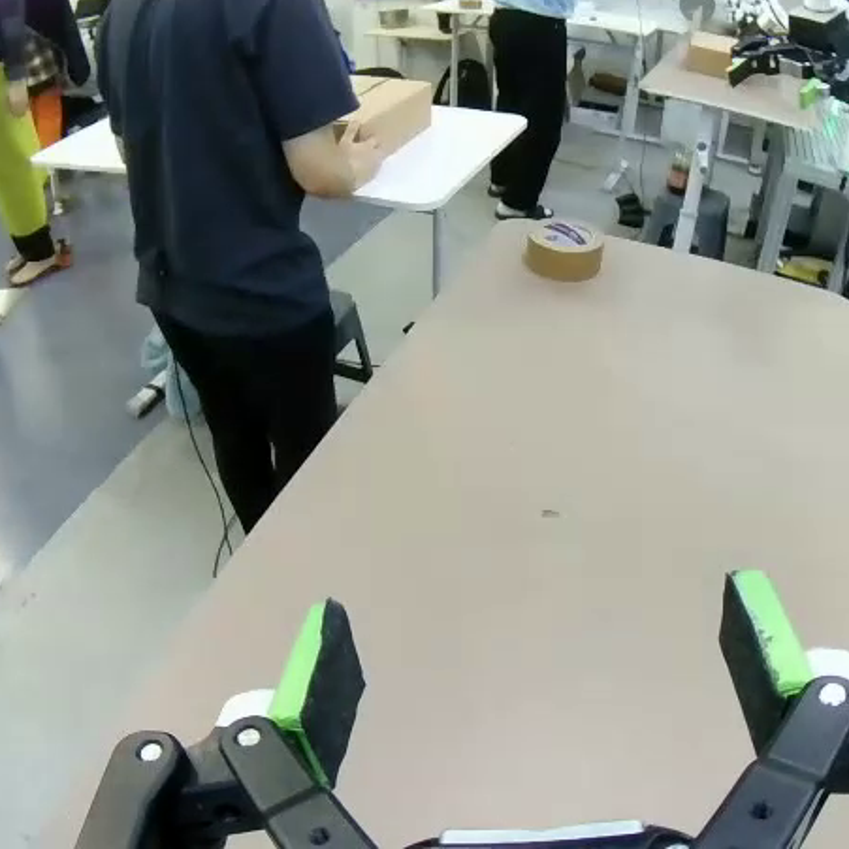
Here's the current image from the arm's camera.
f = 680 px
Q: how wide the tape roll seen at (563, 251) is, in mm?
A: Something like 106 mm.
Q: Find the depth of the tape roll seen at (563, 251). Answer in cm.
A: Close to 91.7 cm.
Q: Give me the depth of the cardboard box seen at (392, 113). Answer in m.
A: Around 1.271 m.
